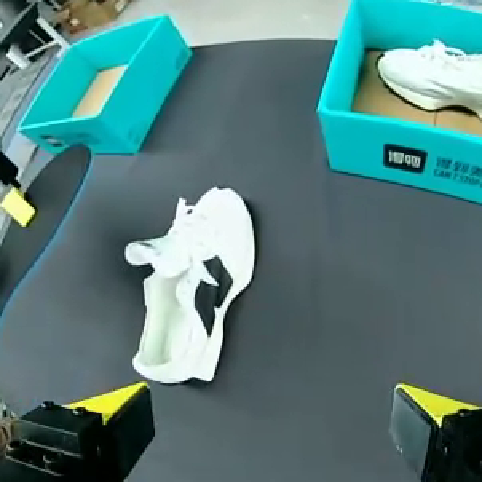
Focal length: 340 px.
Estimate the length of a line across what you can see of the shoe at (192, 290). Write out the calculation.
Physical size ≈ 24.7 cm
Edges: (186, 202), (199, 378)
Apparent size = sqrt((199 - 186)^2 + (378 - 202)^2) = 176 px
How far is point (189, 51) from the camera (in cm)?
65.6
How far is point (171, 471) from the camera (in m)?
0.446
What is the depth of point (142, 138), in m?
0.623
